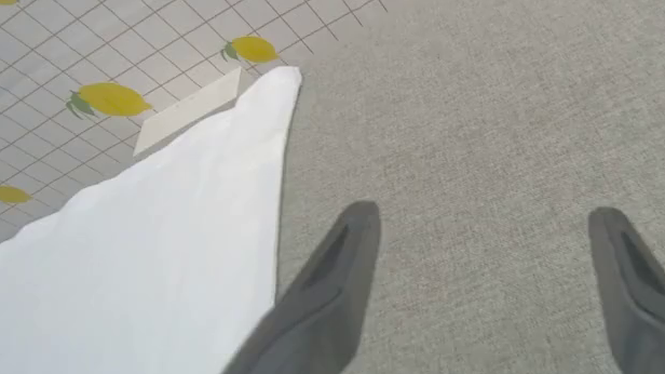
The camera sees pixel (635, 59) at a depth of 191 mm.
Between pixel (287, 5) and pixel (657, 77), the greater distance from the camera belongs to pixel (287, 5).
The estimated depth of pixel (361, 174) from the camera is 251 mm.
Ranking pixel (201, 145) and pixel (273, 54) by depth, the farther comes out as pixel (273, 54).
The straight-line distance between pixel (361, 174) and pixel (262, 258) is 58 mm.
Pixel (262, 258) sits 257 mm from the camera.
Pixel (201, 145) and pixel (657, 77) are 278 mm apart.
